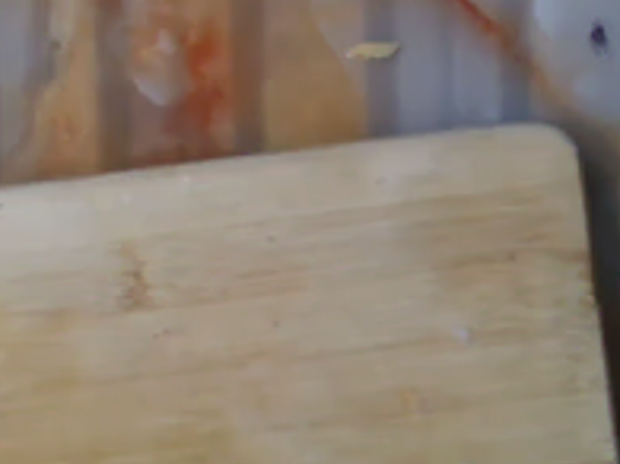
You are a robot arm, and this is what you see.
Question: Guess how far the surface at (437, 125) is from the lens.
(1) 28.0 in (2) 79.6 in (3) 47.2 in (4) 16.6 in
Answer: (4)

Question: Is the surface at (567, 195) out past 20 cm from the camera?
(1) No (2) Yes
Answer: (2)

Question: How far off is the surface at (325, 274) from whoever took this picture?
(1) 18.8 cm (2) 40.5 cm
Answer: (2)

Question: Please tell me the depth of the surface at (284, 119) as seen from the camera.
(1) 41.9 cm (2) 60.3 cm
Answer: (1)

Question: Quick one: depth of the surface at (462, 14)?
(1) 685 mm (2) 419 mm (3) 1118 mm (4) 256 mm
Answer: (2)

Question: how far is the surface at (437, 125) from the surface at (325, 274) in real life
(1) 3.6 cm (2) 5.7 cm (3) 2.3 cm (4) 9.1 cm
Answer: (2)

